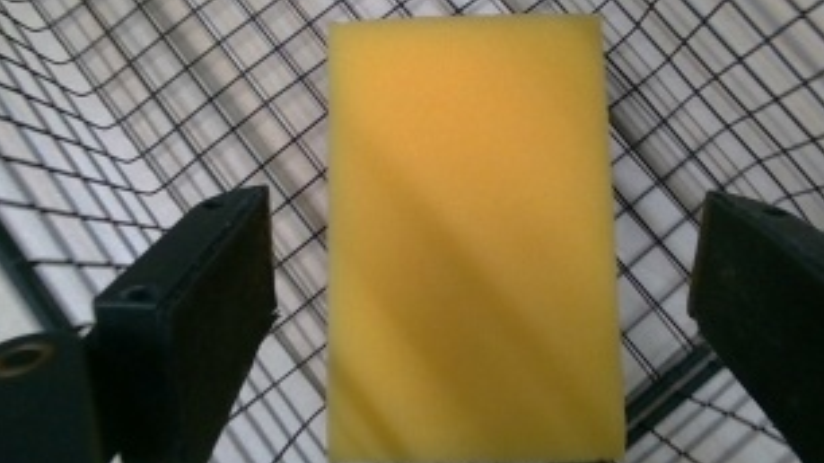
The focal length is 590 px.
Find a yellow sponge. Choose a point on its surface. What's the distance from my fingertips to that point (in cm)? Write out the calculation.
Where the fingertips would meet: at (470, 211), depth ≈ 11.2 cm
Yellow sponge: at (472, 240), depth ≈ 13.8 cm
Ahead = object depth - fingertip depth = 13.8 - 11.2 = 2.6 cm
Right of the fingertips ≈ 0.2 cm
Down from the fingertips ≈ 0.8 cm
Total distance = √(ahead² + right² + down²) = √(2.6² + 0.2² + 0.8²) = 2.7 cm
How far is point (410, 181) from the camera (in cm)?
14.0
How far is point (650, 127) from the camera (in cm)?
17.7
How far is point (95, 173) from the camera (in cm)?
17.8
